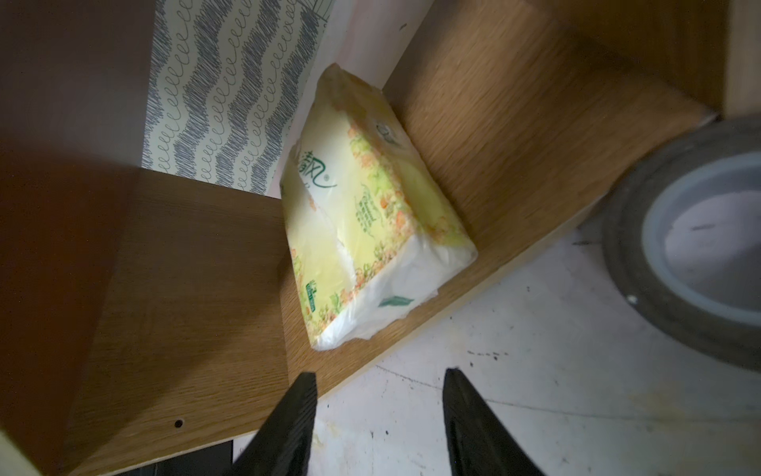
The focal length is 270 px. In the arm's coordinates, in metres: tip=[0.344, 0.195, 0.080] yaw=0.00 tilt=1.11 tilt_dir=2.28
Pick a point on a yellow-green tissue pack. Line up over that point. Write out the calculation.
Yellow-green tissue pack: at (379, 242)
Spot straight below the gripper: (482, 366)
Offset right in the picture: about 0.004 m
Offset up in the picture: about 0.048 m
Picture right, in the arm's axes = (cos(yaw), sin(yaw)) = (cos(0.00), sin(0.00)) = (1.000, 0.000)
Picture up, in the arm's axes = (-sin(yaw), cos(yaw)) = (0.000, 1.000)
Move = offset right * picture right + offset up * picture up = 0.004 * (1.000, 0.000) + 0.048 * (0.000, 1.000) = (0.004, 0.048) m
Target = tip + move = (0.344, 0.195) + (0.004, 0.048) = (0.348, 0.243) m
Length of the move = sqrt(0.004^2 + 0.048^2) = 0.048 m
Already lined up (within 0.02 m)? 0.048 >= 0.02, so no
